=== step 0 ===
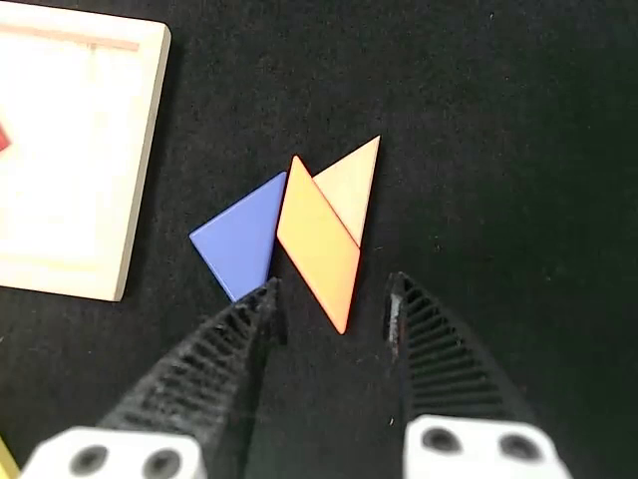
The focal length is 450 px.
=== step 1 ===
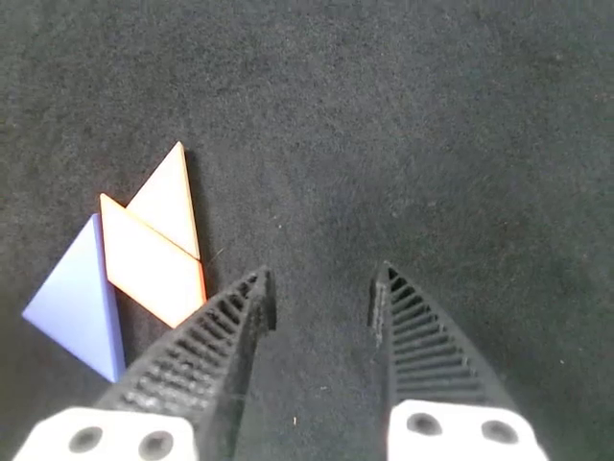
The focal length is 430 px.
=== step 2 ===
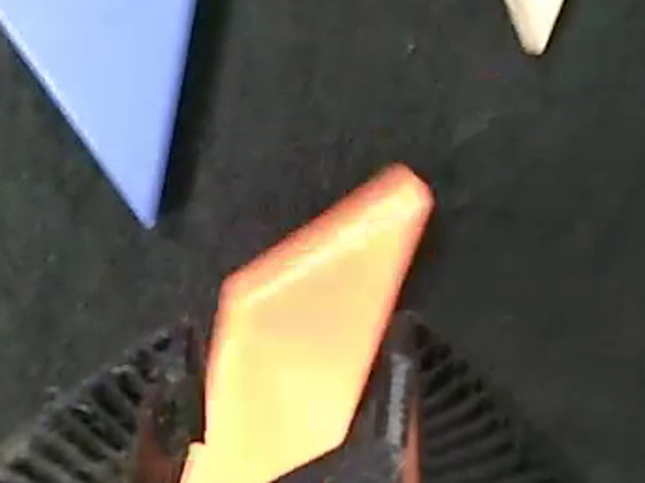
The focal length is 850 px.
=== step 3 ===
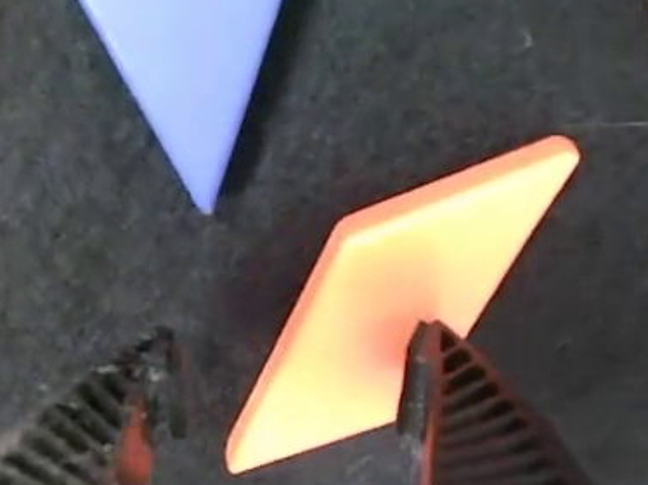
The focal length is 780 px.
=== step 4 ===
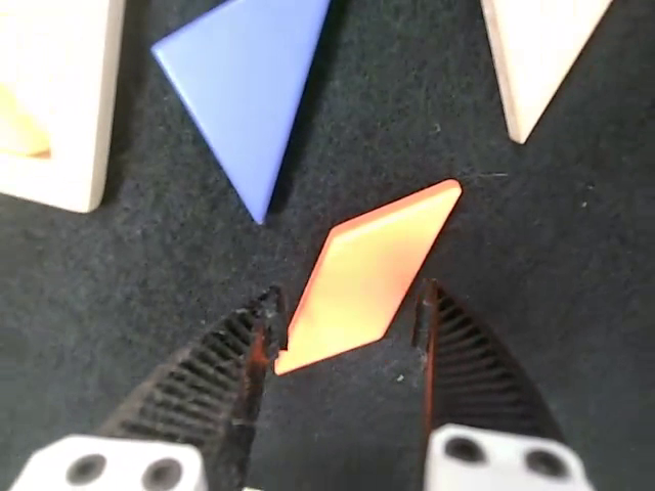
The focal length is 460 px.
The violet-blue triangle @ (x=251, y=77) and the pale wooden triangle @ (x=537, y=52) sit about 6.5 cm from each other.
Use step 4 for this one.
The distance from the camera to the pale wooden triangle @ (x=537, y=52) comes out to 10.6 cm.
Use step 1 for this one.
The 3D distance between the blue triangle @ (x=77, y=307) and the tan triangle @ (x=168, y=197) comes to 5.4 cm.
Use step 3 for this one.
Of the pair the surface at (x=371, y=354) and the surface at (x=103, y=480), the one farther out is the surface at (x=371, y=354).
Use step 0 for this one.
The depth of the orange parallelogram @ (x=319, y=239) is 18.5 cm.
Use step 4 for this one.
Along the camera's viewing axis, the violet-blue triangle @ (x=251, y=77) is 10.7 cm out.
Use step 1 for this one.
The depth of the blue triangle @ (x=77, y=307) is 16.6 cm.
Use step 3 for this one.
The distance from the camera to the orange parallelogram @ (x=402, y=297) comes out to 12.4 cm.
